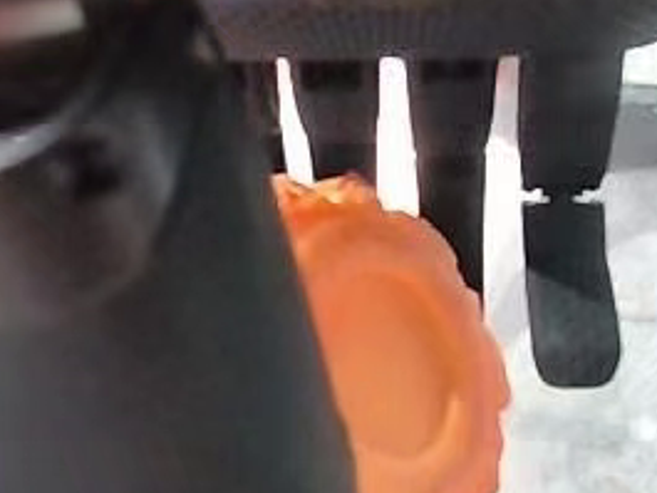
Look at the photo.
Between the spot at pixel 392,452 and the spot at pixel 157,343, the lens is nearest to the spot at pixel 157,343.
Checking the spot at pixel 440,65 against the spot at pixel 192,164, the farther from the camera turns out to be the spot at pixel 440,65.
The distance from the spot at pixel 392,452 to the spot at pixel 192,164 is 7.8 centimeters.
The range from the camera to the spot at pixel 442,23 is 6.6 centimeters.
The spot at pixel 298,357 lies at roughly 6.6 centimeters from the camera.
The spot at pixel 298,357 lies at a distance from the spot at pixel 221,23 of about 2.9 centimeters.
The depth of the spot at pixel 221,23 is 6.3 centimeters.
